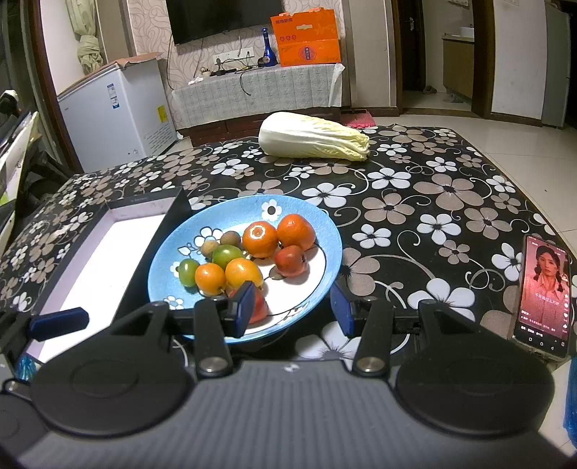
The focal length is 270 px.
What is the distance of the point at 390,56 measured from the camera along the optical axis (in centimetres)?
175.6

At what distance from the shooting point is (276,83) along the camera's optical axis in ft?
5.36

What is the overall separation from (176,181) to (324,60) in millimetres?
1483

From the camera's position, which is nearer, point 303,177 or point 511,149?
point 303,177

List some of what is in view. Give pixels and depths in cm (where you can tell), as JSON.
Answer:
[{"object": "blue flowered plate", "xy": [325, 231], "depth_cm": 28.5}, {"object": "lit phone", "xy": [544, 296]}, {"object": "white-lined open box", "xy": [93, 266], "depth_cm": 32.3}, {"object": "napa cabbage", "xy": [314, 136], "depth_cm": 45.1}, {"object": "black floral cloth", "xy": [414, 201], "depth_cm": 35.1}, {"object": "red fruit", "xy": [260, 306]}]

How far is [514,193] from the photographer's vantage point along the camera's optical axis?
1.081 ft

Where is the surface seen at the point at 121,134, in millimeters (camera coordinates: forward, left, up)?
(1675, 1316, 673)

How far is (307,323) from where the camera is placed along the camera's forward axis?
0.23 metres

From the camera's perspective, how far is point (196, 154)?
0.61 metres

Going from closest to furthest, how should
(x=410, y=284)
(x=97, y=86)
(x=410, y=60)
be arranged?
(x=410, y=284), (x=97, y=86), (x=410, y=60)

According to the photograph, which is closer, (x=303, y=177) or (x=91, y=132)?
(x=303, y=177)

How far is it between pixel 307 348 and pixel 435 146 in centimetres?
48.0

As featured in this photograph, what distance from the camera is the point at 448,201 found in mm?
341

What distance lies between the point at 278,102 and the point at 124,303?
176.1 cm

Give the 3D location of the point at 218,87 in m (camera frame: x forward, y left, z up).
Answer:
(1.658, 0.518, 0.943)

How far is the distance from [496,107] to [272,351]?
2875mm

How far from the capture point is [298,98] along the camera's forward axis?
169.8 cm

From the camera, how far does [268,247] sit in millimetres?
279
